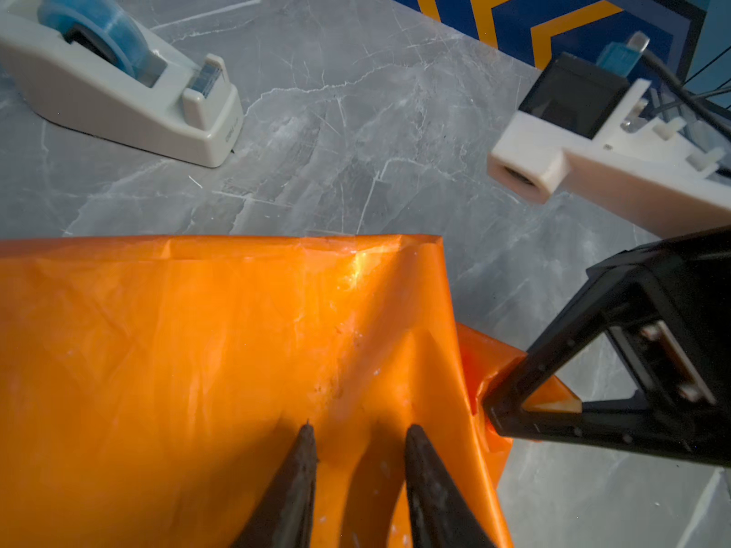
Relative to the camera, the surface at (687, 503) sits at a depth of 21 cm.
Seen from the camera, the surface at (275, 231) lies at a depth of 20 cm.
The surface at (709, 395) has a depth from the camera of 10 cm.
